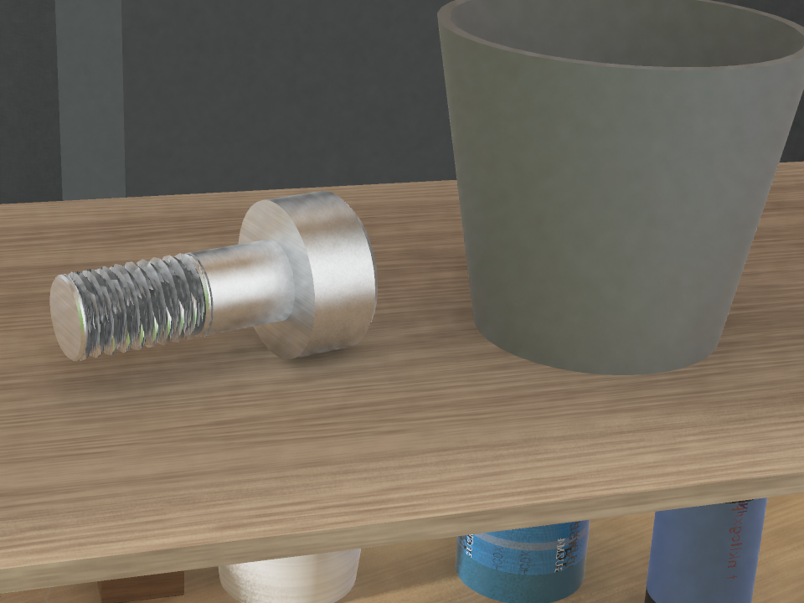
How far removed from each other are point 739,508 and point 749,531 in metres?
0.014

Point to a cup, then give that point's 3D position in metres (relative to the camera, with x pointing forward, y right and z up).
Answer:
(613, 169), at (0.342, 0.046, 0.029)

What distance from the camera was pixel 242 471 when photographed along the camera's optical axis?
31.9 cm

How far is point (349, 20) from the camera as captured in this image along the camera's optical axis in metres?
1.461

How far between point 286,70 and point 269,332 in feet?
3.579

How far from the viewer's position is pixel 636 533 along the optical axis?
72.7 centimetres

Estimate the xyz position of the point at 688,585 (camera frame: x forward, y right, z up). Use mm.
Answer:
(632, 116, -115)

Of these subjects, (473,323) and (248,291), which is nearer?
(248,291)

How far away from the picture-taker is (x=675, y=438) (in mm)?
341

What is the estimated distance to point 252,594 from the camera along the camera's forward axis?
653 millimetres

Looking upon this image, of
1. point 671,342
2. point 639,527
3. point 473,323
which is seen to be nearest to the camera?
point 671,342

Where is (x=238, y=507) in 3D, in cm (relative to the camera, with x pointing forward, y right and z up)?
(30.5, -3.2, -4.0)

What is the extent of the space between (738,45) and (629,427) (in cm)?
11.2

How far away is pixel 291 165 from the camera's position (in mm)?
1478

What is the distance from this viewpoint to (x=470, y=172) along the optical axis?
14.48 inches

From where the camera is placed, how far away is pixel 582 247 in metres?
0.354

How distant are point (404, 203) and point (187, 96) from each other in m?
0.938

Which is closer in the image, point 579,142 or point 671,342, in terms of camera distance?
point 579,142
